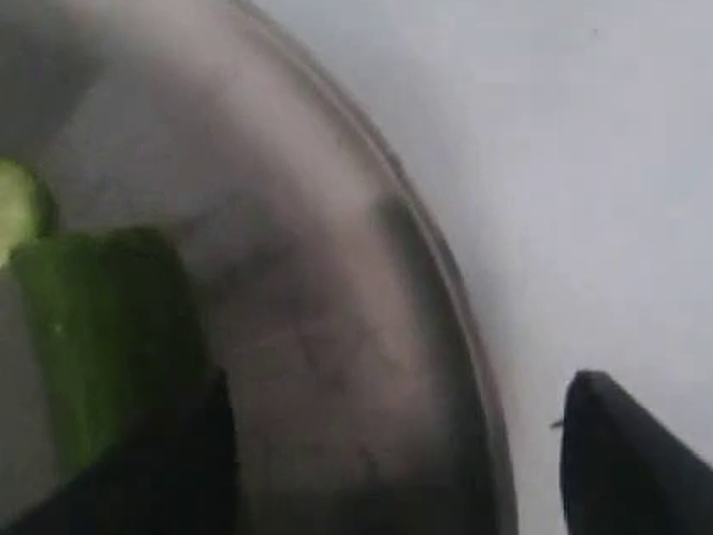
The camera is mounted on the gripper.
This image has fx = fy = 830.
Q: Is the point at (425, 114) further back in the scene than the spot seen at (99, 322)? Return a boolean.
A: true
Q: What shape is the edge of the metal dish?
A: Curved, like part of a circle
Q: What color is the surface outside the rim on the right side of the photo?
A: Pale white or light grey
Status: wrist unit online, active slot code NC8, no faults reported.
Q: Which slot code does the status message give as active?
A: NC8
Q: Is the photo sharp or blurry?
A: Blurry
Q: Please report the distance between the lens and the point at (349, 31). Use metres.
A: 0.201
